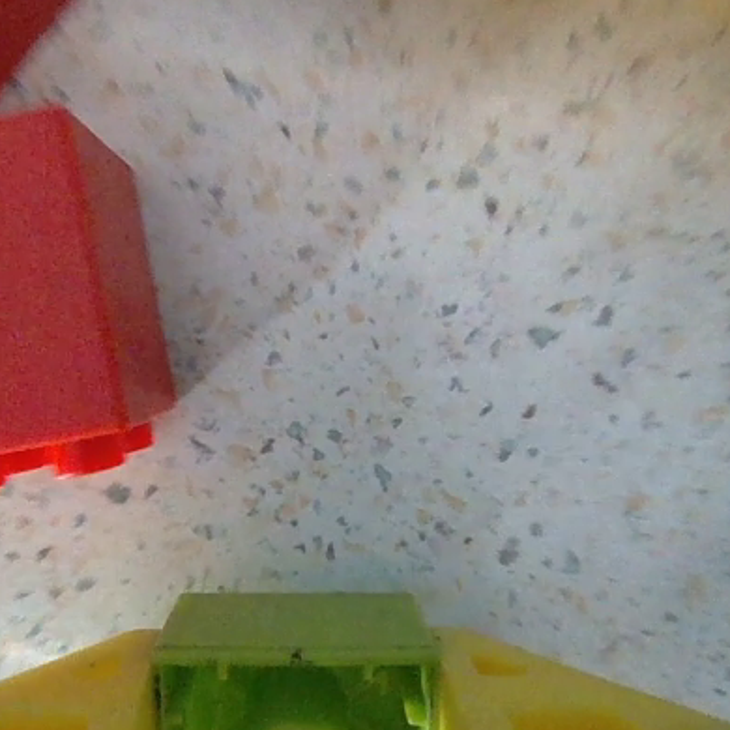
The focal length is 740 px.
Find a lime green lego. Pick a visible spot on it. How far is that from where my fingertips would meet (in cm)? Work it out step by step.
Where the fingertips would meet: pixel (296, 670), depth ≈ 9.3 cm
Lime green lego: pixel (296, 700), depth ≈ 8.7 cm
Forward = object depth - fingertip depth = 8.7 - 9.3 = -0.6 cm
Right of the fingertips ≈ 0.0 cm
Down from the fingertips ≈ 0.1 cm
Straight-line distance = sqrt(forward^2 + right^2 + down^2) = sqrt((-0.6)^2 + 0.0^2 + 0.1^2) = 0.6 cm
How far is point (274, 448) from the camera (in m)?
0.12
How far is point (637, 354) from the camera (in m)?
0.11
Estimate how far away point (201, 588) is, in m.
0.12
